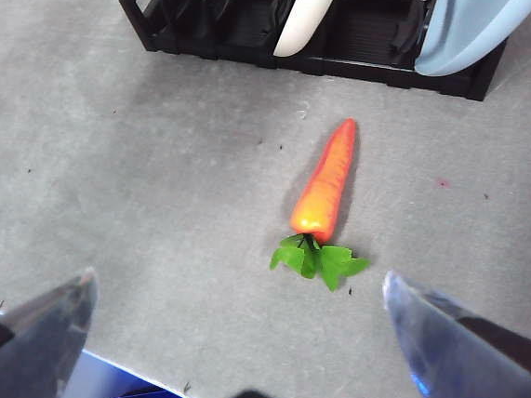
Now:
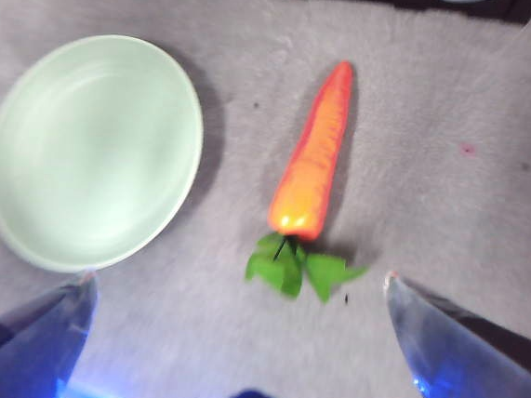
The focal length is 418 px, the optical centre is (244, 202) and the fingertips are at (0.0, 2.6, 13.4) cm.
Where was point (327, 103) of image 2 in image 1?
[337, 143]
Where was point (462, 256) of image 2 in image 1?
[441, 260]
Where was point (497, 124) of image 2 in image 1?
[464, 166]
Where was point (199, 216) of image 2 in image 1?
[231, 226]
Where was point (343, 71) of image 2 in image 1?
[349, 124]
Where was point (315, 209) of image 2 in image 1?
[328, 215]
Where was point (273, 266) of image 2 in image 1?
[296, 251]
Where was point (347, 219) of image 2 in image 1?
[351, 231]
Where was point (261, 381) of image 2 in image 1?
[278, 358]
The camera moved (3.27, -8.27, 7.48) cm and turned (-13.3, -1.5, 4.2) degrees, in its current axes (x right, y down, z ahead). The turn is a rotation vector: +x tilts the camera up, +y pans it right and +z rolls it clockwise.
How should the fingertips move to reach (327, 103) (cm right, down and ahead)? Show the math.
Same point in image 1: (337, 143)
Lens distortion: small
Without the rotation = (337, 143) rotated by (13.3, 1.5, -4.2) degrees = (346, 30)
Disparity in y = 30 - 103 = -73 px
Pixels from centre = 30 - 202 = -172 px
Depth = (focal length · move down - pixels from centre · move ahead) / disparity = (418 · (-8.27) - (-172) · 7.48) / (-73) = (-3456.86 - (-1286.56)) / (-73) = -2170.3 / (-73) = 29.7 cm
Right of the camera = (x - centre x) · depth / focal length = (327 - 244) · 29.7 / 418 = 5.9 cm
Down from the camera = (y - centre y) · depth / focal length = (103 - 202) · 29.7 / 418 = -7.0 cm
Offset = (right, down, depth) - fingertips = (5.9, -7.0, 29.7) - (0.0, 2.6, 13.4) = (5.9, -9.6, 16.3) cm
Between the fingers? no
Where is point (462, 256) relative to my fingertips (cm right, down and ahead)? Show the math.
Same point in image 1: (441, 260)
Lens distortion: small
Without the rotation = (441, 260) rotated by (13.3, 1.5, -4.2) degrees = (455, 147)
Disparity in y = 147 - 256 = -109 px
Pixels from centre = 147 - 202 = -55 px
Depth = (focal length · move down - pixels from centre · move ahead) / disparity = (418 · (-8.27) - (-55) · 7.48) / (-109) = (-3456.86 - (-411.4)) / (-109) = -3045.46 / (-109) = 27.9 cm
Right of the camera = (x - centre x) · depth / focal length = (462 - 244) · 27.9 / 418 = 14.6 cm
Down from the camera = (y - centre y) · depth / focal length = (256 - 202) · 27.9 / 418 = 3.6 cm
Offset = (right, down, depth) - fingertips = (14.6, 3.6, 27.9) - (0.0, 2.6, 13.4) = (14.6, 1.0, 14.5) cm
Between the fingers? no
